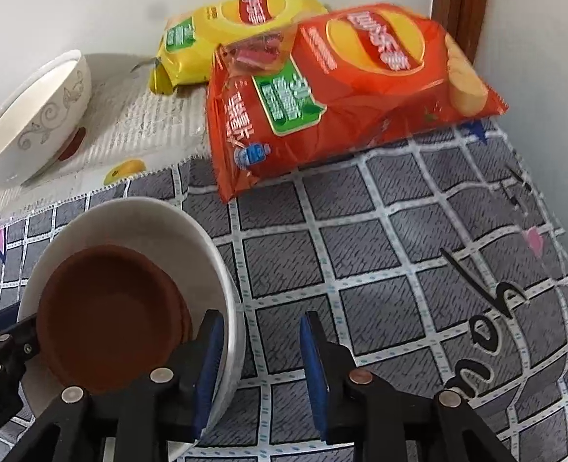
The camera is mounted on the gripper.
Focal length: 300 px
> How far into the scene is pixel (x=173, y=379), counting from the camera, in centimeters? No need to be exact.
Approximately 7 cm.
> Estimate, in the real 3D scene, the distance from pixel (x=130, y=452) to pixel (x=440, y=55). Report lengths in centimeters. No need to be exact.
Approximately 23 cm.
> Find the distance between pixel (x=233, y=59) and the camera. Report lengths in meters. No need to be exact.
Approximately 0.16 m.
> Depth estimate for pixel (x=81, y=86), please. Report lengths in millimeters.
Approximately 224 mm.
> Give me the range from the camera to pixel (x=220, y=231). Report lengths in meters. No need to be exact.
Approximately 0.17 m.
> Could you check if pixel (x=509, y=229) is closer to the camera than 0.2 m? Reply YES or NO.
YES.
